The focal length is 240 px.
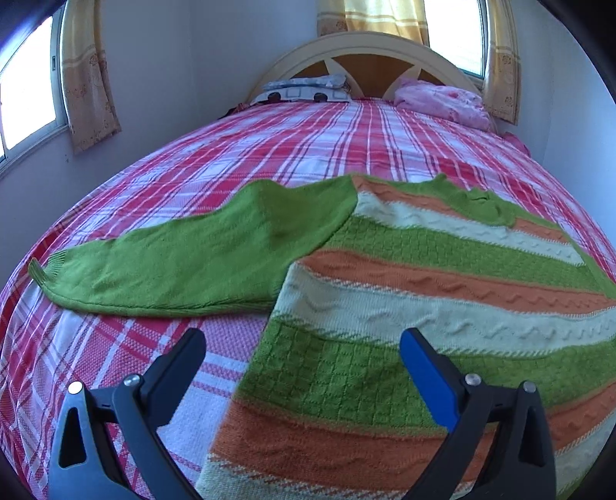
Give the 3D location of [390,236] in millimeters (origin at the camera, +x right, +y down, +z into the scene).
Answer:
(72, -21, 180)

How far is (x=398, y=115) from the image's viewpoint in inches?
29.32

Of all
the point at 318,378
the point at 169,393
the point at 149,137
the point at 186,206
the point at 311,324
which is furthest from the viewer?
the point at 149,137

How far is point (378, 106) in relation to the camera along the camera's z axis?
938mm

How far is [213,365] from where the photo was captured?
0.12m

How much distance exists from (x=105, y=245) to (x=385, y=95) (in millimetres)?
1675

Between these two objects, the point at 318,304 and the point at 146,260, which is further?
the point at 146,260

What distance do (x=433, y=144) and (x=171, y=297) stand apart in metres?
0.58

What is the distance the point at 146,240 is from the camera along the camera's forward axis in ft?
0.69

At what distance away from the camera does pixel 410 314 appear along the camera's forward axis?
127 millimetres

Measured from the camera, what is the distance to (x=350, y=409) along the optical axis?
9.2 cm

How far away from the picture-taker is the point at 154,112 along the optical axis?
1.13 meters

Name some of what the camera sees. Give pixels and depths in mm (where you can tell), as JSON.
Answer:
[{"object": "cream headboard", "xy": [366, 50]}, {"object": "knitted sweater", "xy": [442, 284], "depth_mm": 140}, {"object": "patterned pillow", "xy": [303, 90], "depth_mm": 1090}]

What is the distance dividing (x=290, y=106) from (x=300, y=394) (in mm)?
1182

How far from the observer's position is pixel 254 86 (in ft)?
4.50

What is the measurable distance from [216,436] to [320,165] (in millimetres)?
333

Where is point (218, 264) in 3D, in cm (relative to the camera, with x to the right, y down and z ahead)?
(-6.2, 0.1, 17.1)

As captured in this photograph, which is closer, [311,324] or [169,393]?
[169,393]
